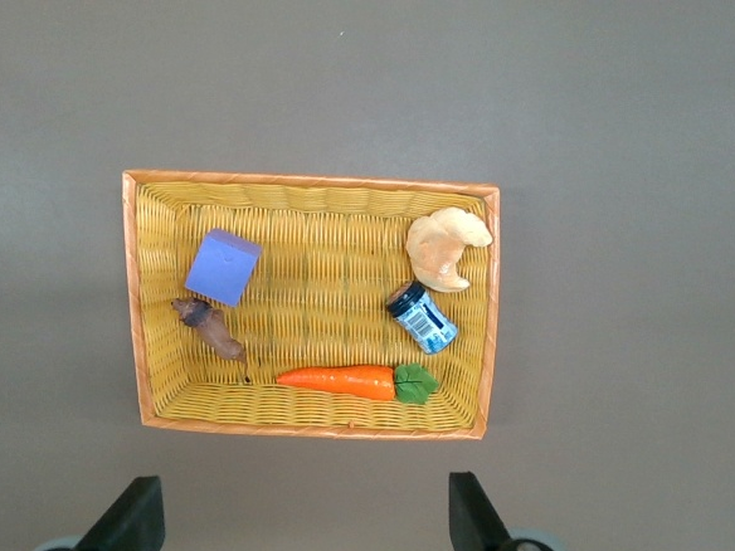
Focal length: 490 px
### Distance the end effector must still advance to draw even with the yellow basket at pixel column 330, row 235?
41.8 centimetres

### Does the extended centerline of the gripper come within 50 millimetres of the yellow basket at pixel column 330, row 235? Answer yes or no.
no

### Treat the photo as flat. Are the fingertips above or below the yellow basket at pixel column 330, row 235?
below

